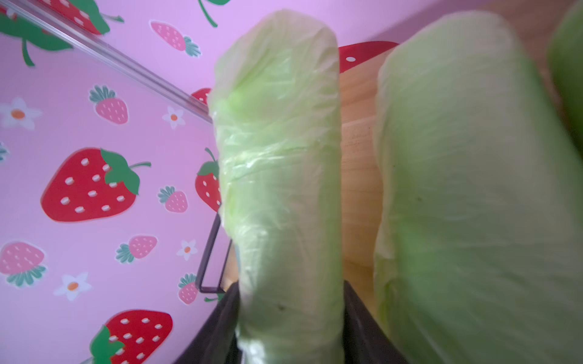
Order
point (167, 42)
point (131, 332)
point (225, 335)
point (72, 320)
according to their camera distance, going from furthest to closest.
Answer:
point (131, 332) > point (72, 320) > point (167, 42) > point (225, 335)

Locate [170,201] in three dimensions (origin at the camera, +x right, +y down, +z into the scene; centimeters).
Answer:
(-36.0, 6.6, 62.6)

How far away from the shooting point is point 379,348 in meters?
0.061

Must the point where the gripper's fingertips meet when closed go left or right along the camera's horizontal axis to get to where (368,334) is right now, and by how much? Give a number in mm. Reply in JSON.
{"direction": "right", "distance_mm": 26}

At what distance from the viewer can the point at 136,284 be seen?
57.6cm

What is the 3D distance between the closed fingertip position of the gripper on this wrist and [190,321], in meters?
0.771

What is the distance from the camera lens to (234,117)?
0.274ft

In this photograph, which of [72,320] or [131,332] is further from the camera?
[131,332]

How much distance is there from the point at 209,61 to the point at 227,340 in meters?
0.511

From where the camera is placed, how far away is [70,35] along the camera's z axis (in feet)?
1.531

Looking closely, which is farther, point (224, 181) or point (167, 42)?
point (167, 42)

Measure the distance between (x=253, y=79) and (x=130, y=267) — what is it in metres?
0.698

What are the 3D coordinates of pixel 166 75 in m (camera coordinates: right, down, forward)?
(-0.334, -0.264, 0.561)

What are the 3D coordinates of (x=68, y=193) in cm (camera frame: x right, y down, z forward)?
(-52.3, 3.4, 48.6)

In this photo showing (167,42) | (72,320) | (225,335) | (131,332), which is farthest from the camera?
(131,332)

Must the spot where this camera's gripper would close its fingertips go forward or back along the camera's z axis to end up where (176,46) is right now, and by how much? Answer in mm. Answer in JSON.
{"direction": "forward", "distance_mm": 347}

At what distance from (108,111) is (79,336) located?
53.1 centimetres

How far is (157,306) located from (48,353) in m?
0.216

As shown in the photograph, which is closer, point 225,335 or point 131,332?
point 225,335

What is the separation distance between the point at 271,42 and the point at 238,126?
3.3 cm

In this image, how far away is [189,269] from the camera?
669mm

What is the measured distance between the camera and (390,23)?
0.894 ft

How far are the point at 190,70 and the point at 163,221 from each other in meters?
0.411

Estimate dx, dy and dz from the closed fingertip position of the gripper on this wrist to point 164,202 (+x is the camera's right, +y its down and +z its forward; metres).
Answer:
(-0.373, 0.017, 0.522)

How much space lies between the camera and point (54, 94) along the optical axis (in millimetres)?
466

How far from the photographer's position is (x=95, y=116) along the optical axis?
1.680ft

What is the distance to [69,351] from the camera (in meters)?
0.495
